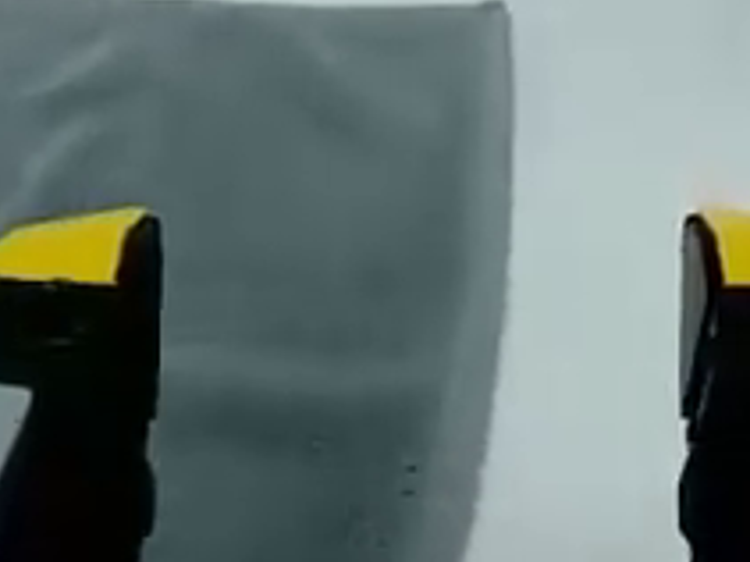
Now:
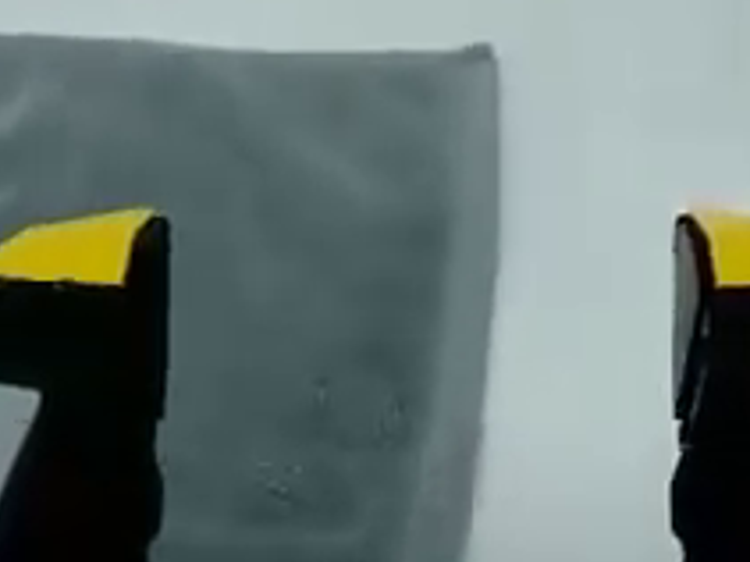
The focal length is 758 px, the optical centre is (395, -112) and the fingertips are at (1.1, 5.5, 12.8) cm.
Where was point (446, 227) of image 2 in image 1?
[465, 166]
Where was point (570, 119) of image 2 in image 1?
[567, 65]
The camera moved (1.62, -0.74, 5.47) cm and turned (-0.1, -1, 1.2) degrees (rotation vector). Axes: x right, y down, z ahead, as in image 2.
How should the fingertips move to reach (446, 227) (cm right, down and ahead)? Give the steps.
In image 1: (465, 166)
Lens distortion: too large to triangulate
Estimated depth ≈ 19.9 cm
Right of the camera ≈ 1.4 cm
Down from the camera ≈ 9.6 cm
Offset = (right, down, depth) - fingertips = (1.4, 9.6, 19.9) - (1.1, 5.5, 12.8) = (0.3, 4.1, 7.1) cm
Would closing now pinch that exact spot? no
